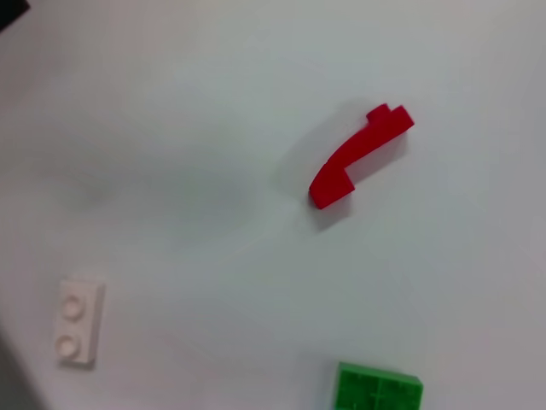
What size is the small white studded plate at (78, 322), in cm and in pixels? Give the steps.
Physical size ≈ 3.8 cm
Edges: (73, 367), (83, 280)
Size in the image = sqrt((83 - 73)^2 + (367 - 280)^2) = 88 px
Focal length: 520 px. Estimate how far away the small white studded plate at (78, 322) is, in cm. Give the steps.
Depth = focal length * physical size / size in the image = 520 * 3.8 / 88 = 22.5 cm
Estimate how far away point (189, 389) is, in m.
0.213
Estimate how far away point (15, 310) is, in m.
0.217
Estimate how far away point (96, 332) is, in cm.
21.3
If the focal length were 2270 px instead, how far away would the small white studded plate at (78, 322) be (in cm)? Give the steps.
Depth = focal length * physical size / size in the image = 2270 * 3.8 / 88 = 98.0 cm
